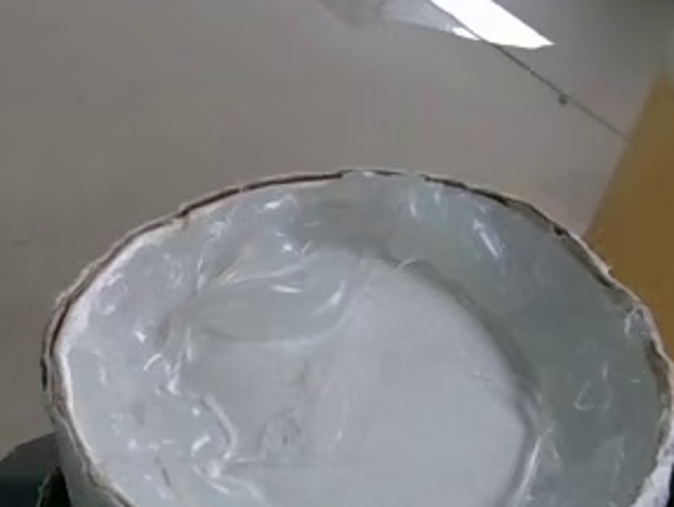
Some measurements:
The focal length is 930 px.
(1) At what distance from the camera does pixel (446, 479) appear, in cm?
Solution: 7.1 cm
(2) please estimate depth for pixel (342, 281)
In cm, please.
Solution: 8.8 cm
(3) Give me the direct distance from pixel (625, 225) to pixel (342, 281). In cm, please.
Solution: 9.9 cm
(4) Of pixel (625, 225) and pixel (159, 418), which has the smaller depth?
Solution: pixel (159, 418)
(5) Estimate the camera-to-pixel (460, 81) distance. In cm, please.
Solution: 33.2 cm
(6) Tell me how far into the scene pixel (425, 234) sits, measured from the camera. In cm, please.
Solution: 9.3 cm
